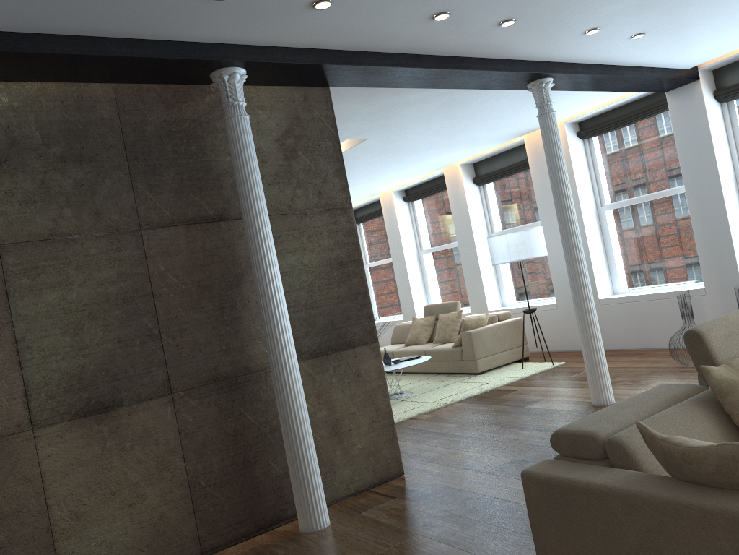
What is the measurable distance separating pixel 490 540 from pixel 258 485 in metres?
1.53

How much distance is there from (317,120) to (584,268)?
2.67m

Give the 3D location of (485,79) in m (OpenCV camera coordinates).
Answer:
(0.95, -1.63, 5.26)

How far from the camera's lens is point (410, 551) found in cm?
337

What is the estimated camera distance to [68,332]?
3574mm

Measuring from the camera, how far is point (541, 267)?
9.40 meters

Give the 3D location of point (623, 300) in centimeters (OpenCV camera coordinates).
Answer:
(317, 29, 797)

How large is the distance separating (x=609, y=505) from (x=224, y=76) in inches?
125

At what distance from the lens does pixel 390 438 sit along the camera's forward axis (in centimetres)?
465

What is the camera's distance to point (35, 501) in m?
3.39

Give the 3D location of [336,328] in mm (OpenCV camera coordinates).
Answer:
(-232, 359, 4519)

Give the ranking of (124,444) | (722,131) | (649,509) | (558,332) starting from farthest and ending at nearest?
1. (558,332)
2. (722,131)
3. (124,444)
4. (649,509)

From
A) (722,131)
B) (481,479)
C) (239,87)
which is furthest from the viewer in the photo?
(722,131)

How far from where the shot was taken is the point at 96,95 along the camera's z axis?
12.5ft

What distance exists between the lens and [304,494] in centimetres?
392

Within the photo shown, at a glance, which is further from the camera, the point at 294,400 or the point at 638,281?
the point at 638,281

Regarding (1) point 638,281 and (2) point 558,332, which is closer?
(1) point 638,281

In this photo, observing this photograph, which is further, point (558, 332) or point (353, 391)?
point (558, 332)

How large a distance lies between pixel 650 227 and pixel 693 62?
2119 mm

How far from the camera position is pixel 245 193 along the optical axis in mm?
3963

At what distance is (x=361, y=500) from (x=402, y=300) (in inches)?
297

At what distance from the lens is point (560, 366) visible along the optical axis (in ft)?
25.6

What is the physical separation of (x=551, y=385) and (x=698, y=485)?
16.0ft
